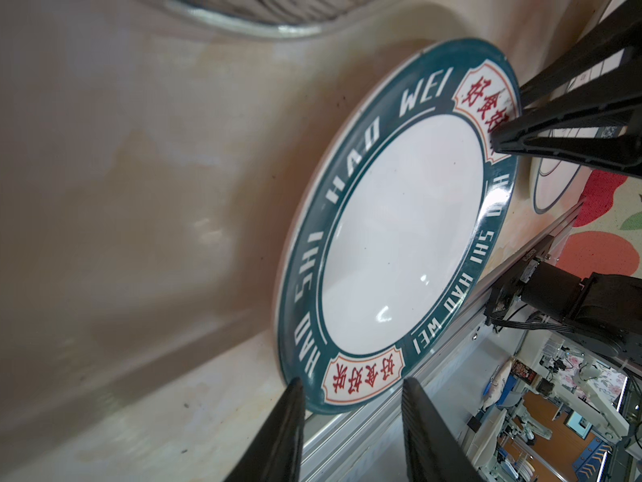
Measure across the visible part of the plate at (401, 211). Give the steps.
True size ≈ 15.8 cm
Edge pixels: (311, 410), (482, 40)
Apparent size = √((482 − 311)² + (410 − 40)²) = 408 px
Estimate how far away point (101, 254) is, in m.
0.065
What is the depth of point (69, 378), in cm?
7.1
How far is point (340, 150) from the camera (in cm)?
7.7
